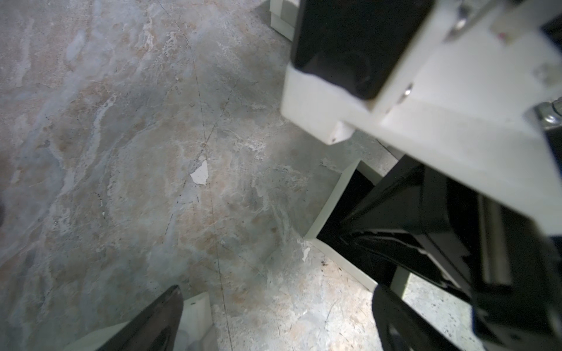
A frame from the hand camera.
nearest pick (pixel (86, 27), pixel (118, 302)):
Pixel (118, 302).
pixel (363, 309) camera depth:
0.16 meters.
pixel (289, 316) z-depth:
0.15 meters.
